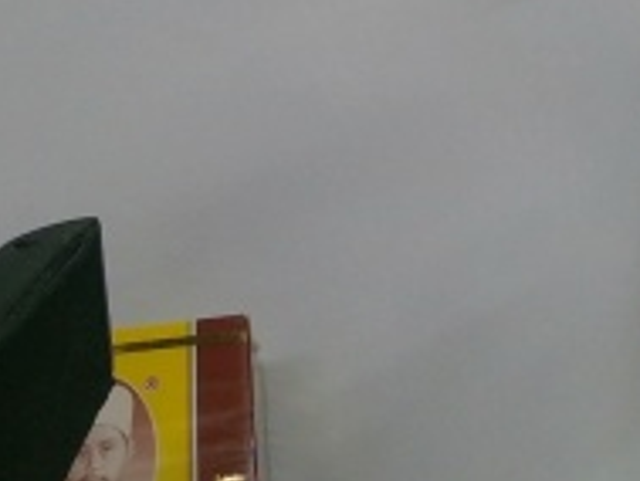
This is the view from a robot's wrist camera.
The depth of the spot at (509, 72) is 0.217 metres.
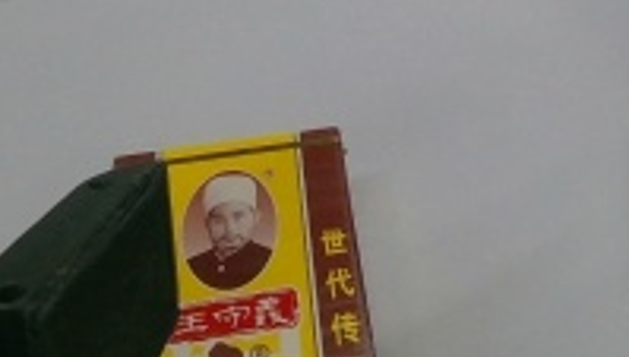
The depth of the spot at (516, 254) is 0.177 metres.
